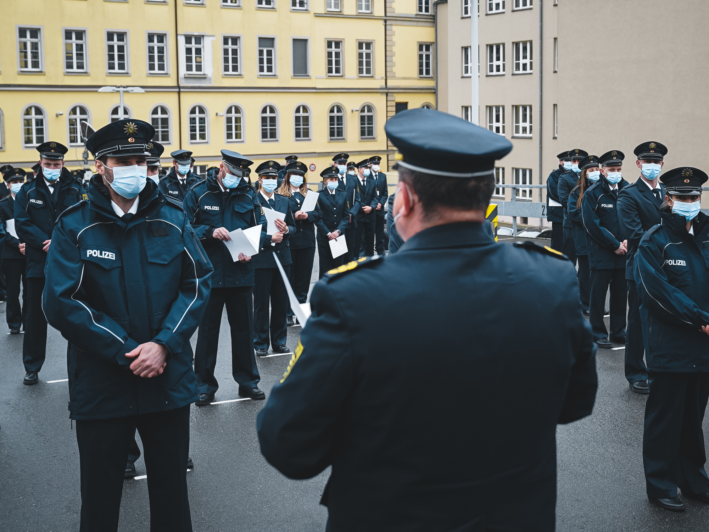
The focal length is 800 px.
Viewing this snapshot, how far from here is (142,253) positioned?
14.0 feet

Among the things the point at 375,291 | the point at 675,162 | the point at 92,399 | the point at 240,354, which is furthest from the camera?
the point at 675,162

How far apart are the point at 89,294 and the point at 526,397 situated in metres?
2.81

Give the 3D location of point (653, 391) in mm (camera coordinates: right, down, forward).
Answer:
(2127, 889, 5723)

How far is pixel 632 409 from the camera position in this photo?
26.2 ft

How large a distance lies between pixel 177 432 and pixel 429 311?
8.65ft

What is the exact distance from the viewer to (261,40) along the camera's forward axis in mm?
52406

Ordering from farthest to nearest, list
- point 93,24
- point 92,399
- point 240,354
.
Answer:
point 93,24 → point 240,354 → point 92,399

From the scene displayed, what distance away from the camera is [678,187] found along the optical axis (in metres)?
5.93

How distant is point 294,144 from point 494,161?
173 ft

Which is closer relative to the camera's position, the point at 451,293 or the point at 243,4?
the point at 451,293

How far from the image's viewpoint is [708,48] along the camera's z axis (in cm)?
3419

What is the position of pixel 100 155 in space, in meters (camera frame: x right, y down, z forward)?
(-1.41, -0.61, 4.47)

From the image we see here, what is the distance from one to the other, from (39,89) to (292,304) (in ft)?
157

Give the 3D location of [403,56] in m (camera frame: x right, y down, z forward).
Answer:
(3.53, -15.20, 58.31)

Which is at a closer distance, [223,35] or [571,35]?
[571,35]

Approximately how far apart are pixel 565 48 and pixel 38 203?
122 feet

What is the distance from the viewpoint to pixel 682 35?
35156 mm

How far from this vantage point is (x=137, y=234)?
429cm

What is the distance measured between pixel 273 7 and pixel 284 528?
5065 centimetres

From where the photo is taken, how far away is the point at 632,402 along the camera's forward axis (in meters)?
8.23

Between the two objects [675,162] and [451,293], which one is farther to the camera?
[675,162]

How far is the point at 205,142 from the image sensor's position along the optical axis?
166 ft
